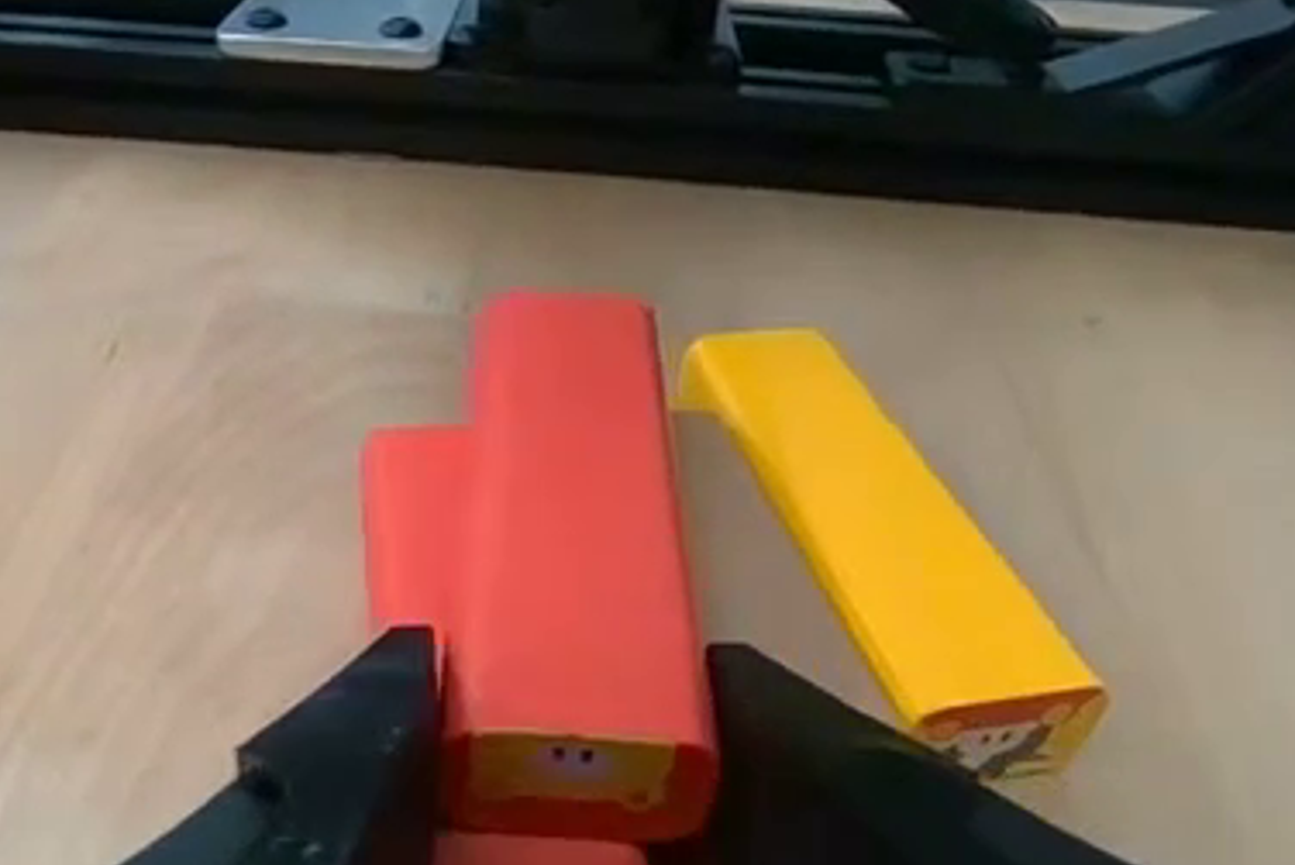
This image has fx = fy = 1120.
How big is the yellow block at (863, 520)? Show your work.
True size ≈ 7.2 cm
Edge pixels: (722, 335), (1053, 768)
Apparent size = √((1053 − 722)² + (768 − 335)²) = 545 px
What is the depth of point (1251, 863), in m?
0.117
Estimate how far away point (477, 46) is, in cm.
23.7
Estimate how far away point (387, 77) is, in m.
0.239
